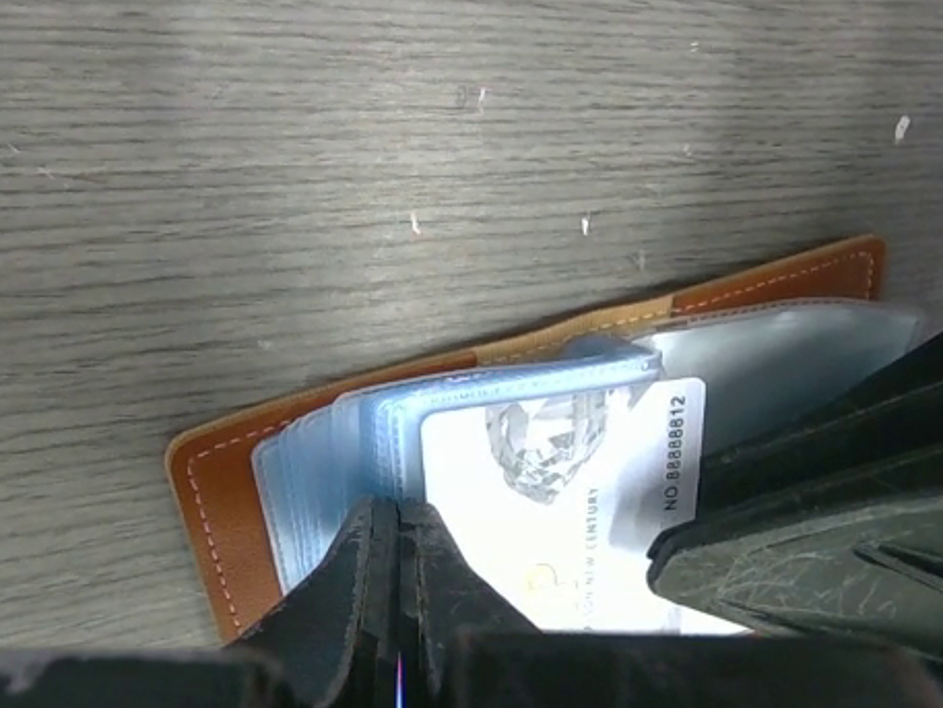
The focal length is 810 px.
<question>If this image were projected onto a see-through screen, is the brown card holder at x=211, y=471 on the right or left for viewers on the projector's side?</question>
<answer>Left</answer>
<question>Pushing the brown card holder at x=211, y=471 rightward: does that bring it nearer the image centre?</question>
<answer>Yes</answer>
